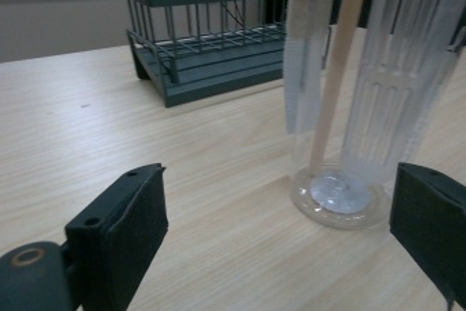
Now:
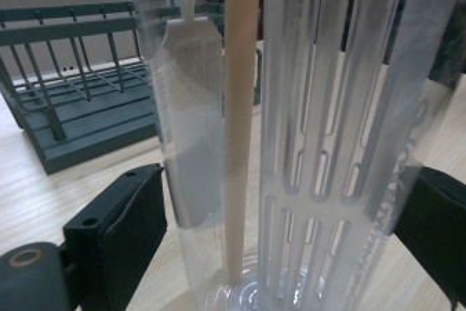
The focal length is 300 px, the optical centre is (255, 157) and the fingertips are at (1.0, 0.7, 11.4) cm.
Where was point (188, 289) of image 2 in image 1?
[287, 174]
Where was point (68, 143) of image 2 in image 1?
[181, 85]
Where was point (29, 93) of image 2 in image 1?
[157, 47]
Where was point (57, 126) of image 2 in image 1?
[174, 73]
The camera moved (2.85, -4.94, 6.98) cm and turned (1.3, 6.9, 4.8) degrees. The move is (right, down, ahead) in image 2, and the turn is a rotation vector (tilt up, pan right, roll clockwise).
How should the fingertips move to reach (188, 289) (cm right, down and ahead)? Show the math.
In image 1: (287, 174)
Lens distortion: small
Without the rotation = (287, 174) rotated by (-1.3, -6.9, -4.8) degrees = (252, 180)
Parallax in y = 180 - 289 = -109 px
Pixels from centre = 180 - 157 = 23 px
Depth = (focal length * move down - pixels from centre * move ahead) / parallax = (300 * (-4.94) - 23 * 6.98) / (-109) = (-1482 - 160.54) / (-109) = -1642.54 / (-109) = 15.1 cm
Right of the camera = (x - centre x) * depth / focal length = (188 - 255) * 15.1 / 300 = -3.4 cm
Down from the camera = (y - centre y) * depth / focal length = (289 - 157) * 15.1 / 300 = 6.6 cm
From the fingertips = (right, down, depth) - fingertips = (-3.4, 6.6, 15.1) - (1.0, 0.7, 11.4) = (-4.4, 5.9, 3.7) cm
Between the fingers? no
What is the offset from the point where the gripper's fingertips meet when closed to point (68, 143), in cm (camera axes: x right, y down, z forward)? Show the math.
In image 1: (181, 85)
Lens distortion: small
Without the rotation = (181, 85) rotated by (-1.3, -6.9, -4.8) degrees = (136, 98)
Parallax in x = 136 - 68 = 68 px
Pixels from centre = 136 - 255 = -119 px
Depth = (focal length * move right - pixels from centre * move ahead) / parallax = (300 * 2.85 - (-119) * 6.98) / 68 = (855 - (-830.62)) / 68 = 1685.62 / 68 = 24.8 cm
Right of the camera: about -15.6 cm
Down from the camera: about -1.2 cm
From the fingertips = (right, down, depth) - fingertips = (-15.6, -1.2, 24.8) - (1.0, 0.7, 11.4) = (-16.6, -1.9, 13.4) cm
Between the fingers? no
